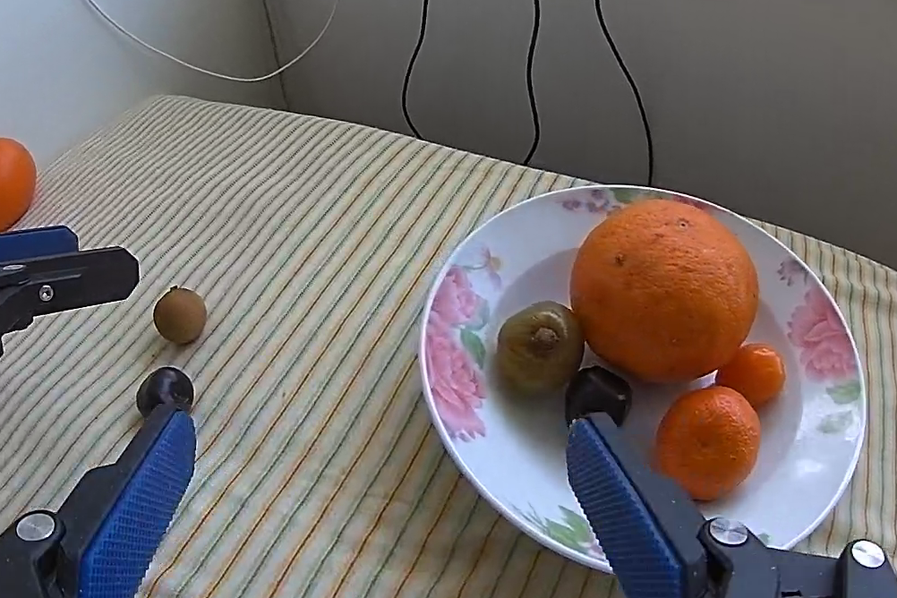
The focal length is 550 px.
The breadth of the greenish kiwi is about 3.1 cm.
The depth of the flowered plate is 14.2 cm.
